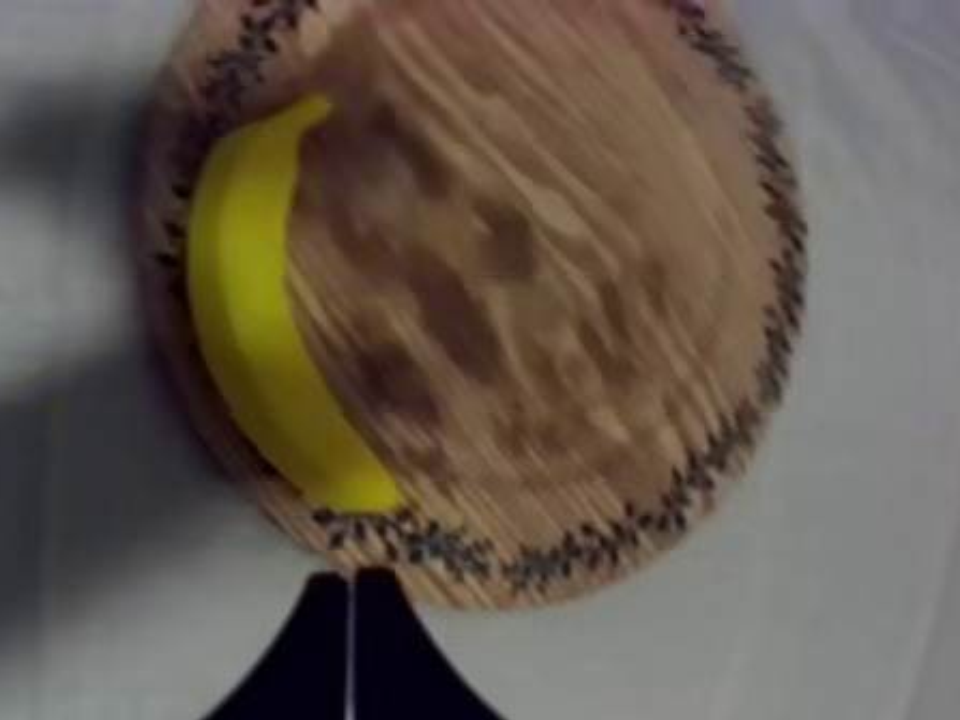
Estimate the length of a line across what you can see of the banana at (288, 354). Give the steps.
Physical size ≈ 12.6 cm
Edge pixels: (246, 127), (316, 505)
Apparent size = √((316 − 246)² + (505 − 127)²) = 384 px
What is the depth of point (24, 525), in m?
0.273
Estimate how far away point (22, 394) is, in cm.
26.8
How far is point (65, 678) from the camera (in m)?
0.284
